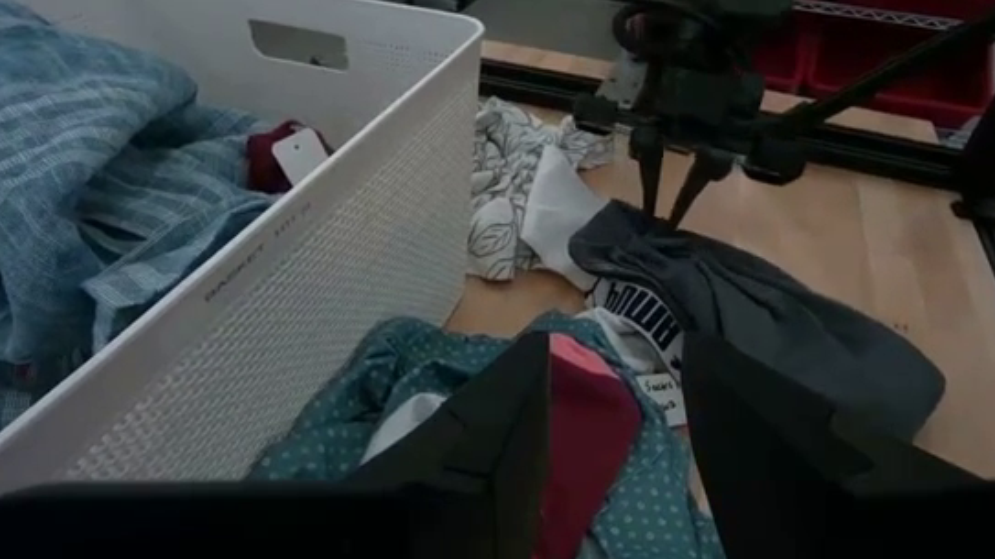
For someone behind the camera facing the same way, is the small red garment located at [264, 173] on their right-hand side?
No

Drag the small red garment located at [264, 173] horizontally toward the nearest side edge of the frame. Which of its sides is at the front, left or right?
Left

